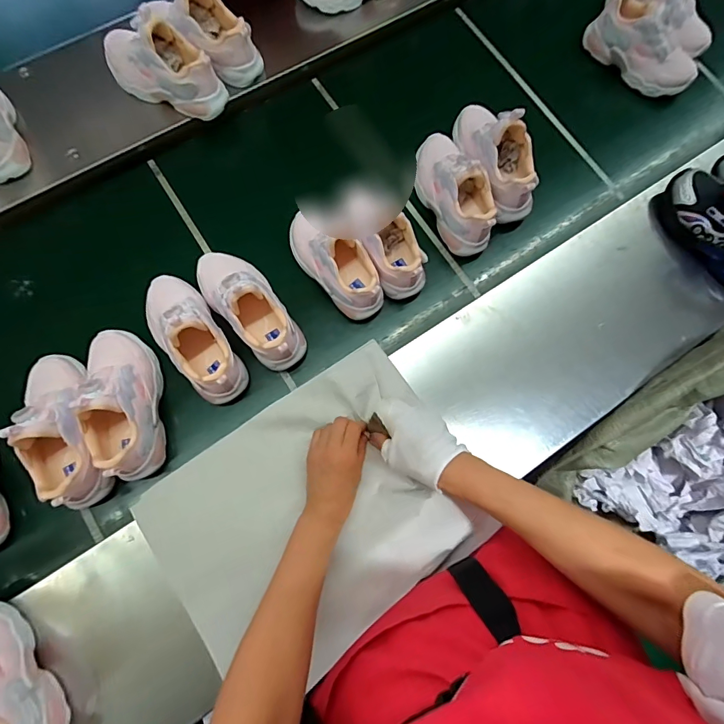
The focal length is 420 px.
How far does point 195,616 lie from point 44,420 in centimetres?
28.7

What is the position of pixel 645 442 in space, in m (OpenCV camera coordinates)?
(0.414, 0.118, 0.609)

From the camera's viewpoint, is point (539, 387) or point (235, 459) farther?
point (539, 387)

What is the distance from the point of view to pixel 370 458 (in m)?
0.546

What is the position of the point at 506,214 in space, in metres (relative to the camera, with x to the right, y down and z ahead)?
(0.229, -0.234, 0.662)

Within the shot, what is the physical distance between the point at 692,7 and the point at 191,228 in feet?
2.999

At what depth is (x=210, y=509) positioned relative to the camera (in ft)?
1.708

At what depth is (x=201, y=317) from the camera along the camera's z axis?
1.759 feet

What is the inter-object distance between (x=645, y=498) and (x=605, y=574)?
0.425 metres

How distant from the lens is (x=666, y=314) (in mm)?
642

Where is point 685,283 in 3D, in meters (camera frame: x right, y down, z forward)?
(0.522, -0.126, 0.675)

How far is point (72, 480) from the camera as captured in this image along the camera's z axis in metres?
0.489

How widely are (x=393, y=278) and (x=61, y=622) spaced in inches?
23.60

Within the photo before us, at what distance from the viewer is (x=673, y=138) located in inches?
28.69

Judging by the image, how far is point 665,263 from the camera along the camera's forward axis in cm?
68.0

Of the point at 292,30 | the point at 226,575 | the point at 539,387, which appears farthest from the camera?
the point at 292,30

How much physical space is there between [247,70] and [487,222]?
449 millimetres

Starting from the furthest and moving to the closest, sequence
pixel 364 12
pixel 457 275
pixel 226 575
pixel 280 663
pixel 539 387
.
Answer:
pixel 364 12 → pixel 457 275 → pixel 539 387 → pixel 226 575 → pixel 280 663

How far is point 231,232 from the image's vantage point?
0.843 metres

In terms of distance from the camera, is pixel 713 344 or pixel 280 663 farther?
pixel 713 344

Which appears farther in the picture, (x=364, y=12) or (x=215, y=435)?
(x=364, y=12)

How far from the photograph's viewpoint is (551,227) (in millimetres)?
684

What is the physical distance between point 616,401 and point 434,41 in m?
0.763
